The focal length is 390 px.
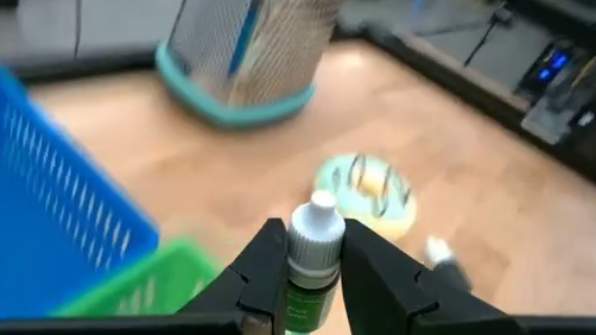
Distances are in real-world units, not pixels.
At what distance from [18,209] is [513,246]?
0.39 meters

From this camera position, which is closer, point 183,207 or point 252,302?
point 252,302

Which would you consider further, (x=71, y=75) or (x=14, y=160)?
(x=71, y=75)

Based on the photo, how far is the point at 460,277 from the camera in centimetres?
28.4

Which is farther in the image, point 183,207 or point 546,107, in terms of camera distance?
point 546,107

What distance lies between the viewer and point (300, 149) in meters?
0.35

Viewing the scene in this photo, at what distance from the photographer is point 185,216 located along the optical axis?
0.828 feet

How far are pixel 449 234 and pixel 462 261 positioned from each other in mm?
28

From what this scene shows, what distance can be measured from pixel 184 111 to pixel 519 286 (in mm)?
316

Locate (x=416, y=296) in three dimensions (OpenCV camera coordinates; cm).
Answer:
(1.9, 2.1, 6.5)

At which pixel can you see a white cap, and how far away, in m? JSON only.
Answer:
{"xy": [314, 259], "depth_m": 0.095}

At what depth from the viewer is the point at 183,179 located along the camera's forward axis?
0.905 feet

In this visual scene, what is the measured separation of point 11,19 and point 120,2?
2.273ft

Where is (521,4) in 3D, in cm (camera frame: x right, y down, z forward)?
(54.7, -40.1, 96.7)

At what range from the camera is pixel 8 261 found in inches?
7.43

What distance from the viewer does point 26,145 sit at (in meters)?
0.21

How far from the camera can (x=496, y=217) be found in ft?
1.26

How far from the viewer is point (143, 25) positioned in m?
2.25
